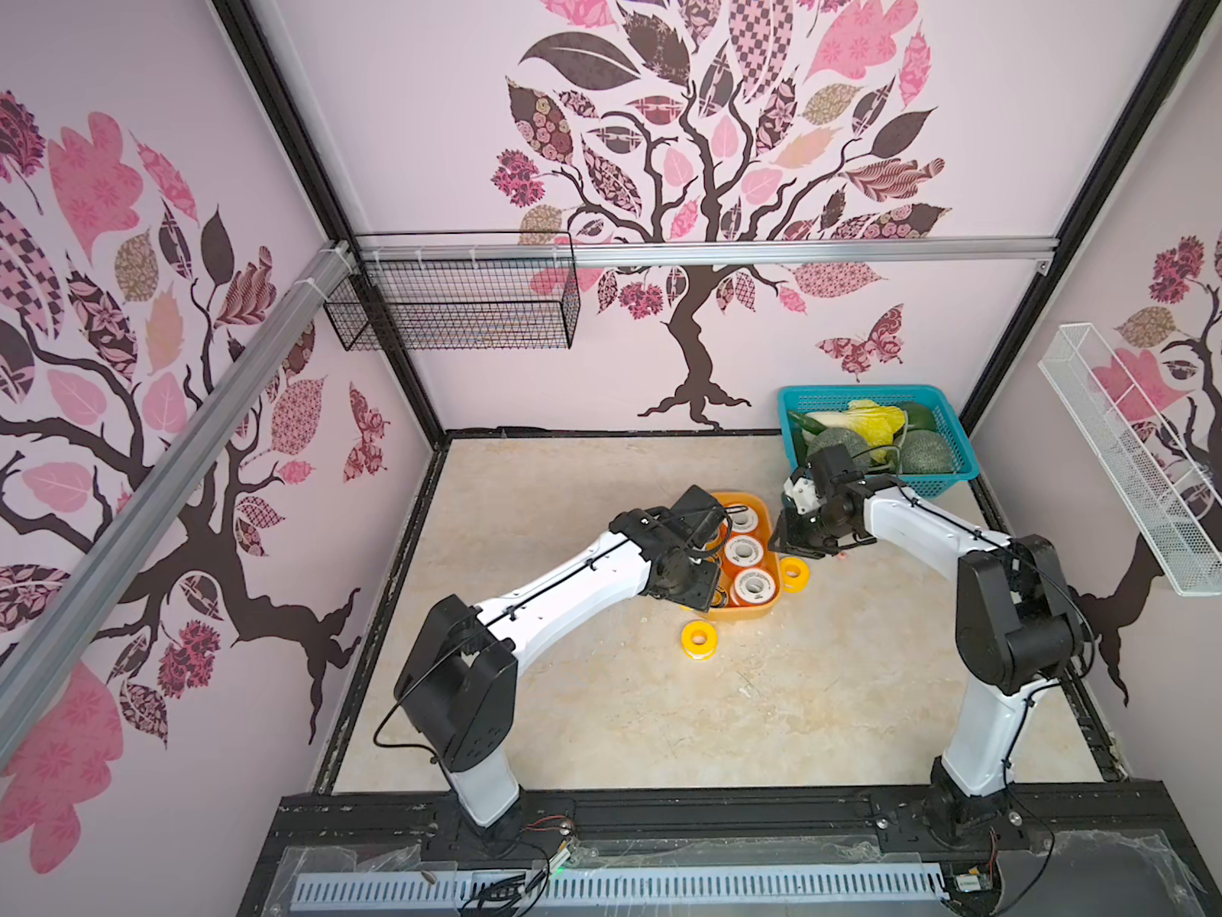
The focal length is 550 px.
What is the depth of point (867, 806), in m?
0.77
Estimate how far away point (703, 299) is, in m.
1.05
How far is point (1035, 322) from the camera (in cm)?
103.2
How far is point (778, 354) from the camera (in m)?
1.15
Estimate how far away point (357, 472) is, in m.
0.98
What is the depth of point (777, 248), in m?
0.96
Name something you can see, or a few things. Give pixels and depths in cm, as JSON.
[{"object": "teal plastic basket", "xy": [809, 400], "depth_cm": 119.3}, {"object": "black base rail", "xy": [1005, 848], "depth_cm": 73.1}, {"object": "white slotted cable duct", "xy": [788, 882], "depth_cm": 71.8}]
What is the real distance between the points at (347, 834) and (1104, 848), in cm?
102.3
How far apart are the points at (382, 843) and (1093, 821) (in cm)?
97.2
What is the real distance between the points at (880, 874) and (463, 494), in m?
0.94
